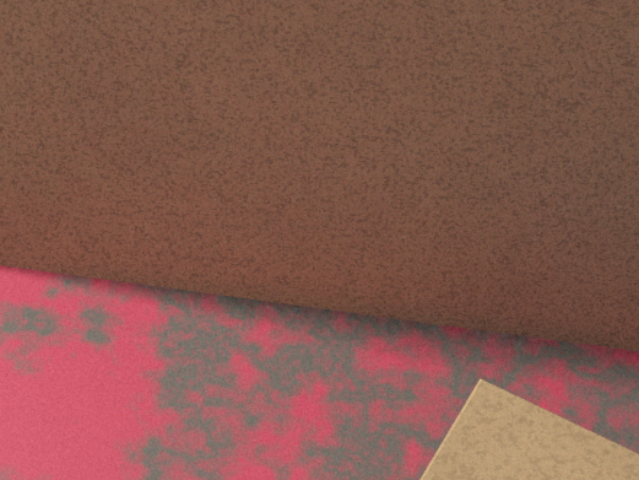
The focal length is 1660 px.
How far away does the spot at pixel <126, 440> sit from the point where this was shot? No need to be exact. Reply in plain English.
Answer:
It's about 60 cm away.
Range to the spot at pixel <569, 86>? No need to be exact. Reply in plain English.
Answer:
I'd estimate 56 cm.
What is the true 3D distance from the spot at pixel <521, 473> to the spot at pixel <286, 187>? No need to be exact. Reply in plain English.
Answer:
Around 15 cm, point to point.
Quick one: the spot at pixel <521, 473> nearer the lens than the spot at pixel <286, 187>? Return a boolean.
Answer:
True
how far away is the spot at pixel <509, 38> from the camera in this shot
No need to be exact. Reply in plain English.
Answer:
55 cm, roughly.
How far apart, point to point, are the spot at pixel <577, 198> and the spot at pixel <509, 38>? No need to be exact. Reply in plain English.
Answer:
Around 8 cm.
If you stretched a string from the spot at pixel <0, 17> straight to the spot at pixel <569, 86>, how long would it be? No need to be exact. Reply in plain English.
Answer:
It comes to 19 cm.
